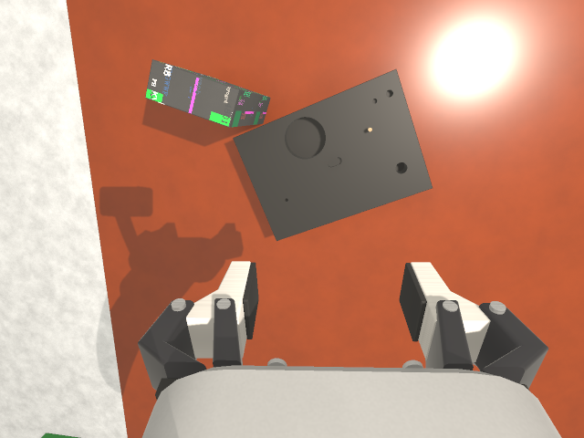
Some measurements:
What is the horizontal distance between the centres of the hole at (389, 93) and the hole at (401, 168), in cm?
9 cm.
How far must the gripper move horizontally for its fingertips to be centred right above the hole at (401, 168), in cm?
8 cm.
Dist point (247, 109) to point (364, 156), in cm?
15 cm.
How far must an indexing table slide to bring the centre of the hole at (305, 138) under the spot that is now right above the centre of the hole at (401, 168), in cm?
12 cm.
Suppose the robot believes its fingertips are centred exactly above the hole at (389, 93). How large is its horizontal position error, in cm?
11 cm.
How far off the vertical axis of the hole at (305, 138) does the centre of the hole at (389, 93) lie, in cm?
11 cm.
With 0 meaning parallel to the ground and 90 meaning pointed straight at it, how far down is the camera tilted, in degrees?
72°.
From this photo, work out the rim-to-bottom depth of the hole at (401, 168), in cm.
2 cm.
